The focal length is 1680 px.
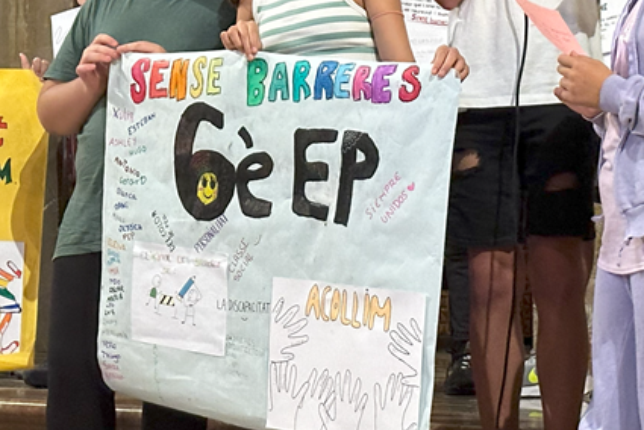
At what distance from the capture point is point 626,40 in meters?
3.15

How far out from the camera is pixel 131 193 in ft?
12.5

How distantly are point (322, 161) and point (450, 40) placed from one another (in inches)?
15.5

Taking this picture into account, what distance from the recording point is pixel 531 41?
3474 mm

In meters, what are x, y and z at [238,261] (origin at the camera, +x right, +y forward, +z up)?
(-0.18, 3.60, -0.10)

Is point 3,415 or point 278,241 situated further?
point 3,415

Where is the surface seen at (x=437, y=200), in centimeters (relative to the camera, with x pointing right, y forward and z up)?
(22, 327, 3)

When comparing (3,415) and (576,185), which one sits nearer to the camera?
(576,185)

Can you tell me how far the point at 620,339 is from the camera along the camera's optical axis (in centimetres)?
308

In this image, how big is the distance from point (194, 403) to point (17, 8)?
3.86 m

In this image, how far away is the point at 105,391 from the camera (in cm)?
395

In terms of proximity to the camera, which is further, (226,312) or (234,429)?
(234,429)

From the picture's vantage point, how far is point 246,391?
11.7 feet

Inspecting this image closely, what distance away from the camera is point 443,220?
3.26 metres

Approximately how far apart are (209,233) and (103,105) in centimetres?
50

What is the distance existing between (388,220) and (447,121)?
23cm

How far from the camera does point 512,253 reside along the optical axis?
3538 millimetres

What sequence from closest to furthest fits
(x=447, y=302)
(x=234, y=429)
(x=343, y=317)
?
(x=343, y=317) → (x=234, y=429) → (x=447, y=302)

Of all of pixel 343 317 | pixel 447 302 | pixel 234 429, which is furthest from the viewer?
pixel 447 302

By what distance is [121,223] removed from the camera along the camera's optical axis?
3833 millimetres

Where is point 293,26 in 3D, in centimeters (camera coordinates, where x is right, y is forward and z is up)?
(-6, 358, 40)

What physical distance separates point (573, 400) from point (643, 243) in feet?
2.05

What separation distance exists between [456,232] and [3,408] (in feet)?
6.76
